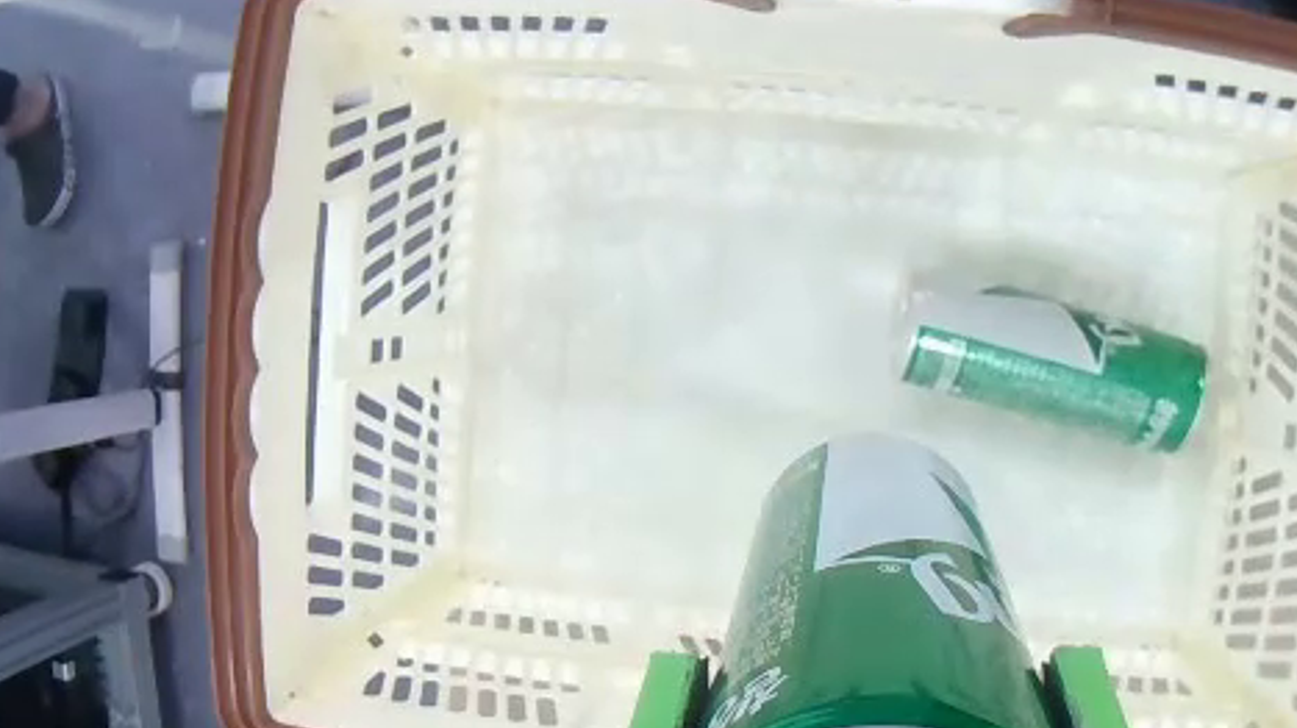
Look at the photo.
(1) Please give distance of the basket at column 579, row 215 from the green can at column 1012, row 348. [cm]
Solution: 20.8
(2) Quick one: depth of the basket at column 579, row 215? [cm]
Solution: 45.8
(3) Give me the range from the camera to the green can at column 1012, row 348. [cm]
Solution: 40.7
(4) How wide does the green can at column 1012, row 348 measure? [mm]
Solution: 48
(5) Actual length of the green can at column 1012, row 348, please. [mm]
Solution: 132
